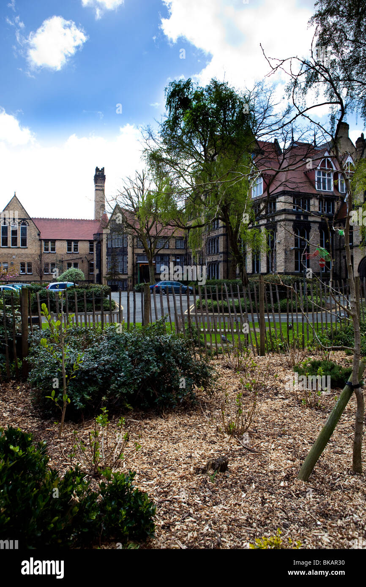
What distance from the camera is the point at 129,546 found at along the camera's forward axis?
2295 mm

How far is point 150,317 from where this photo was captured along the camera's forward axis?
7.54 meters

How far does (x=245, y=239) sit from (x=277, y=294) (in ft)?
38.9

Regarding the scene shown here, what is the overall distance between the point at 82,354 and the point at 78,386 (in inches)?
17.2

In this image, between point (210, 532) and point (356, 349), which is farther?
point (356, 349)

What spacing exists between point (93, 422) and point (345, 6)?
9222 millimetres

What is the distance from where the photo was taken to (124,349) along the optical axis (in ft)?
16.8

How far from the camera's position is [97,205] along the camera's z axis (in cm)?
4984

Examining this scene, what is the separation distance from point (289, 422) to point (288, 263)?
2893 cm

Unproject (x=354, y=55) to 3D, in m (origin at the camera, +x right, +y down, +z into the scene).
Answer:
(3.26, -4.53, 6.60)

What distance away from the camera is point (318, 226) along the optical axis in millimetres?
33000

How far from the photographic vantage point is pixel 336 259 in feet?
112

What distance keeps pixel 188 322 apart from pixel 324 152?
2648 centimetres

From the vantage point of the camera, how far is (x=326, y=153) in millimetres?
31078

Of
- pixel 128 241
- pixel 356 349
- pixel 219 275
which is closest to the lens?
pixel 356 349

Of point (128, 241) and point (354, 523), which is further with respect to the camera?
point (128, 241)

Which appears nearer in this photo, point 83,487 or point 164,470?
point 83,487

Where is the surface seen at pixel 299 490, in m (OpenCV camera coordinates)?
(0.99, 1.67, 2.95)

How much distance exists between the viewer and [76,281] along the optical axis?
119 ft

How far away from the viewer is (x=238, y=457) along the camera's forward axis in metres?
3.50

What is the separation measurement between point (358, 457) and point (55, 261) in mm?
49973

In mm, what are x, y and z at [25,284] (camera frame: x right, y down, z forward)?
(-13476, -744, 29797)

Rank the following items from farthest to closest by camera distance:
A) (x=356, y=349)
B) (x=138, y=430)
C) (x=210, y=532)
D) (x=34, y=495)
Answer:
(x=138, y=430) → (x=356, y=349) → (x=210, y=532) → (x=34, y=495)
